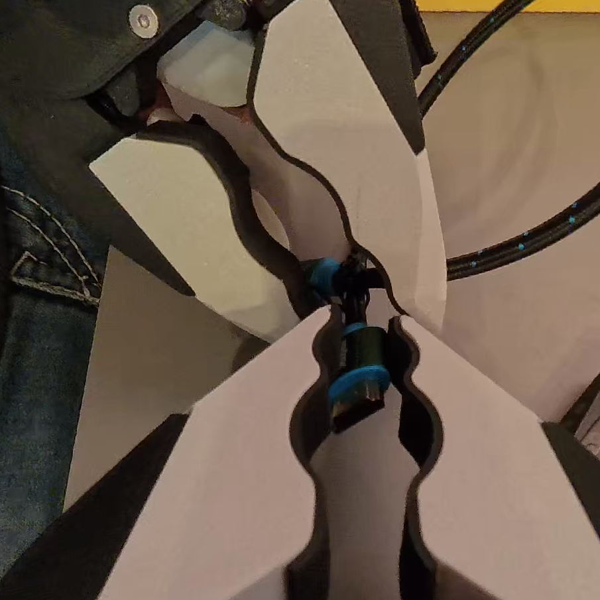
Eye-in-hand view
Operator: Depth check: which is nearer the camera, the spot at x=233, y=229 or the spot at x=176, y=104?
(A) the spot at x=233, y=229
(B) the spot at x=176, y=104
Robot: (A)
Operator: Say the depth of the spot at x=16, y=111.
(A) 14 centimetres
(B) 20 centimetres
Robot: (A)
Operator: Please estimate how far the spot at x=147, y=122 lies from the spot at x=16, y=111. I need it in cm. No need to be exact.
Robot: 3 centimetres
Operator: Pick the farther one: the spot at x=141, y=237 or the spot at x=325, y=228.
(A) the spot at x=325, y=228
(B) the spot at x=141, y=237
Robot: (A)
